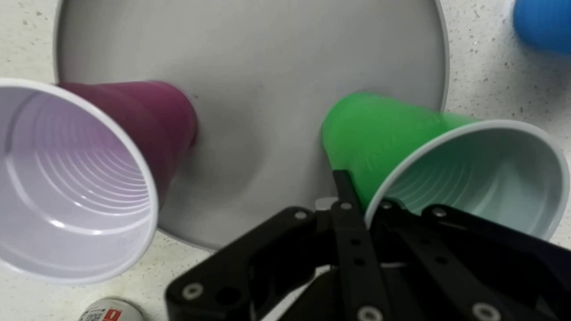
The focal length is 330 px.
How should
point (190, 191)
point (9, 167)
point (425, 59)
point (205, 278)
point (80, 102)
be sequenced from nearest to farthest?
1. point (205, 278)
2. point (80, 102)
3. point (9, 167)
4. point (425, 59)
5. point (190, 191)

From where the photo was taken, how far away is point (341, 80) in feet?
0.764

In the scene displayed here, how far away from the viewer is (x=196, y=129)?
9.64 inches

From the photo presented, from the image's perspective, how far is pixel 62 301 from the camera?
1.009ft

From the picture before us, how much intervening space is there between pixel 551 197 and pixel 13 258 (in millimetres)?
236

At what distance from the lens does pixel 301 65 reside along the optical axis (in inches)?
9.02

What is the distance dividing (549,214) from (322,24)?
165 mm

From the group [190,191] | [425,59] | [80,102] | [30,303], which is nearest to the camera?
[80,102]

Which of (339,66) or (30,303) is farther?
(30,303)

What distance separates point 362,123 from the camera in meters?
0.173

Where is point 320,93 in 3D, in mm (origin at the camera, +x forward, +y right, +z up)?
(236, 24, 46)

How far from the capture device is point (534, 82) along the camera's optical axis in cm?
24.0

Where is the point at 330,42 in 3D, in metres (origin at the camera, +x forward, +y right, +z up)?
(0.223, 0.029, 0.078)

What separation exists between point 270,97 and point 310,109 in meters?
0.031

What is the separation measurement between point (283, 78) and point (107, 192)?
0.446 ft

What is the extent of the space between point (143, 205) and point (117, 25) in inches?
4.83

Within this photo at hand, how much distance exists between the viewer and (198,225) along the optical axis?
0.273 meters

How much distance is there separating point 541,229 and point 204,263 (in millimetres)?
143

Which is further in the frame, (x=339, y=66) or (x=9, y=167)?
(x=339, y=66)

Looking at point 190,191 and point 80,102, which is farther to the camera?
point 190,191

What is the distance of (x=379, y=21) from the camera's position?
21.8 centimetres

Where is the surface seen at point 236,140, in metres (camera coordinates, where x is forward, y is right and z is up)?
(0.248, -0.040, 0.013)

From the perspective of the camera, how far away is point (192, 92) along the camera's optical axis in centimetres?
23.5
